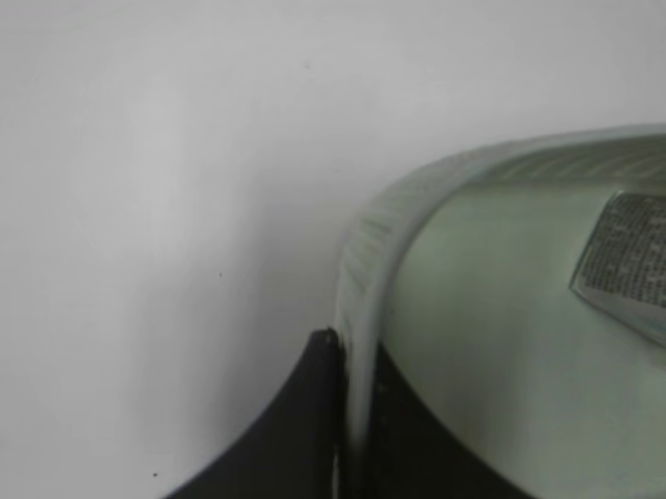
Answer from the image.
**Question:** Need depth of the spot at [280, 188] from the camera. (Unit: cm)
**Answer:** 23.6 centimeters.

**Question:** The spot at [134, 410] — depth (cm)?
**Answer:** 23.2 centimeters.

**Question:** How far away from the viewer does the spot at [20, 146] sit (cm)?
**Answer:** 21.1 centimeters.

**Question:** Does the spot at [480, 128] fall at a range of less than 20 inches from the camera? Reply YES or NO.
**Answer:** YES.

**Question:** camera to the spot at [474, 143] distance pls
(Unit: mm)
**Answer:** 250 millimeters.

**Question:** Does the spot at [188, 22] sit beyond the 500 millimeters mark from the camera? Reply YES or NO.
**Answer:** NO.

